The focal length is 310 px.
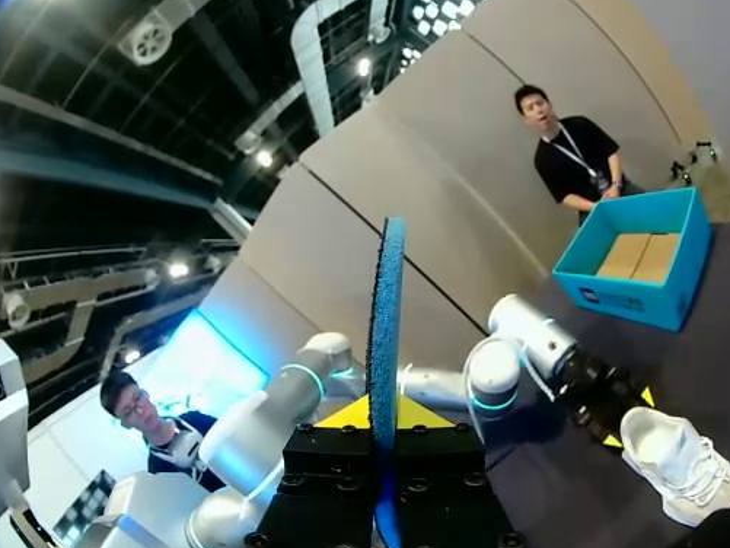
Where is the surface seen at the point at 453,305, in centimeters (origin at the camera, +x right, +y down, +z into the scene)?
(51.6, 18.2, 172.8)

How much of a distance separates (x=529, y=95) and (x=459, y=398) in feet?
5.240

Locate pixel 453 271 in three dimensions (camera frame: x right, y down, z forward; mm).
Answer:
(519, -14, 1744)

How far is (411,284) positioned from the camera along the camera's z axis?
1721 mm

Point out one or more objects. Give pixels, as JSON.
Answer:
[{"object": "shoe", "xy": [685, 462]}]

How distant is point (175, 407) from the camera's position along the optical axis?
1504 millimetres

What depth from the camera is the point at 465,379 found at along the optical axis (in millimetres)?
560

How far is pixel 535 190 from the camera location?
1738mm

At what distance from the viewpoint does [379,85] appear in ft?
17.381

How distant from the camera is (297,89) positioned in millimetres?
4909

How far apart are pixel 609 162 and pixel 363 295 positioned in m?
1.647

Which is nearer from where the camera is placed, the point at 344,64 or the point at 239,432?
the point at 239,432

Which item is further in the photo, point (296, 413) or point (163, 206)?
point (163, 206)

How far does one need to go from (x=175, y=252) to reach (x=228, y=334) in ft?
16.504

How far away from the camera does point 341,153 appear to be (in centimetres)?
165.9

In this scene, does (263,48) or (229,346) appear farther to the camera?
(263,48)

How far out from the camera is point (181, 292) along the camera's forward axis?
578.5 centimetres

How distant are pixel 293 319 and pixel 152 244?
4.972m
